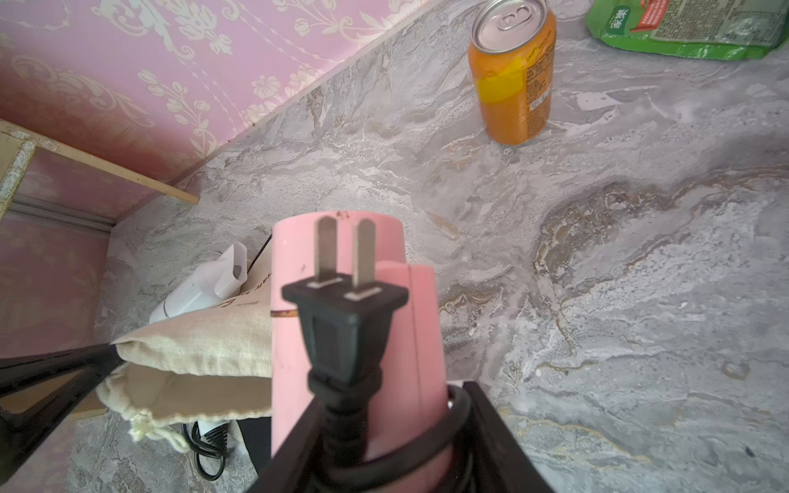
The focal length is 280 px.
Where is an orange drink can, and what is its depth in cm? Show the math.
Pixel: (513, 31)
Edges: (470, 67), (552, 74)
Apparent size = √((552 - 470)² + (74 - 67)²) = 82 px
Actual size ≈ 6.5 cm
Distance = focal length · actual size / apparent size = 280 · 6.5 / 82 = 22.2 cm
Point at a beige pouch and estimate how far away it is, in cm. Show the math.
Pixel: (195, 370)
Edges: (180, 315), (243, 418)
Apparent size = √((243 - 180)² + (418 - 315)²) = 121 px
Actual size ≈ 9.8 cm
Distance = focal length · actual size / apparent size = 280 · 9.8 / 121 = 22.7 cm
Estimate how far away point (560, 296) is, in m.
0.250
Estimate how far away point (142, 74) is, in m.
0.436
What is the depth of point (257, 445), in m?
0.321
